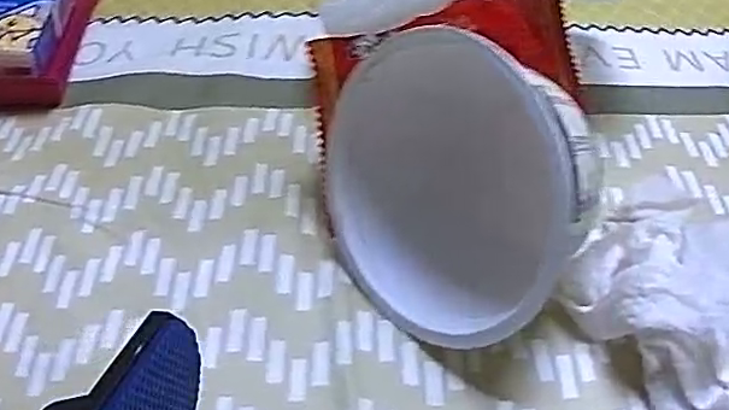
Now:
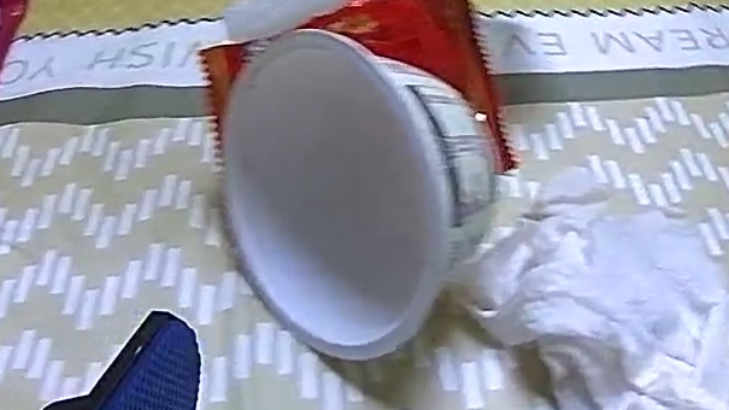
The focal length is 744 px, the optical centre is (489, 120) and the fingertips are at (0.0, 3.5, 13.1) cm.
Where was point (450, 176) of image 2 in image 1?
[573, 174]
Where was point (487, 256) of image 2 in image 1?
[584, 254]
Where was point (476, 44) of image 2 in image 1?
[567, 53]
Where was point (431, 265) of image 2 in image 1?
[550, 258]
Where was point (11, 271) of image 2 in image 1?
[96, 250]
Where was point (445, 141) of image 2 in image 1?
[568, 140]
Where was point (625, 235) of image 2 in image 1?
[709, 240]
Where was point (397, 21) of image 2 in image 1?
[494, 25]
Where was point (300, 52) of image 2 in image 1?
[426, 47]
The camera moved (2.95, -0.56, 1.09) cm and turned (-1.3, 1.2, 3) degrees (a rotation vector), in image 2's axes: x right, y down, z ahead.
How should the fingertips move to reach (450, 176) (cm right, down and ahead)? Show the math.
Match in image 1: (573, 174)
Lens distortion: small
Without the rotation = (573, 174) rotated by (1.3, -1.2, -3) degrees = (559, 153)
Disparity in x = 559 - 450 = 109 px
Pixels from centre = 559 - 489 = 70 px
Depth = (focal length × move right - pixels from centre × move ahead) / disparity = (744 × 2.95 - 70 × 1.09) / 109 = (2194.8 - 76.3) / 109 = 2118.5 / 109 = 19.4 cm
Right of the camera = (x - centre x) × depth / focal length = (450 - 489) × 19.4 / 744 = -1.0 cm
Down from the camera = (y - centre y) × depth / focal length = (176 - 120) × 19.4 / 744 = 1.5 cm
From the fingertips = (right, down, depth) - fingertips = (-1.0, 1.5, 19.4) - (0.0, 3.5, 13.1) = (-1.0, -2.0, 6.3) cm
Between the fingers? no
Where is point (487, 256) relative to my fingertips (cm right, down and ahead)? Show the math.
Match in image 1: (584, 254)
Lens distortion: small
Without the rotation = (584, 254) rotated by (1.3, -1.2, -3) degrees = (574, 232)
Disparity in x = 574 - 487 = 87 px
Pixels from centre = 574 - 489 = 85 px
Depth = (focal length × move right - pixels from centre × move ahead) / disparity = (744 × 2.95 - 85 × 1.09) / 87 = (2194.8 - 92.65) / 87 = 2102.15 / 87 = 24.2 cm
Right of the camera = (x - centre x) × depth / focal length = (487 - 489) × 24.2 / 744 = -0.1 cm
Down from the camera = (y - centre y) × depth / focal length = (256 - 120) × 24.2 / 744 = 4.4 cm
From the fingertips = (right, down, depth) - fingertips = (-0.1, 4.4, 24.2) - (0.0, 3.5, 13.1) = (-0.1, 0.9, 11.1) cm
Between the fingers? no
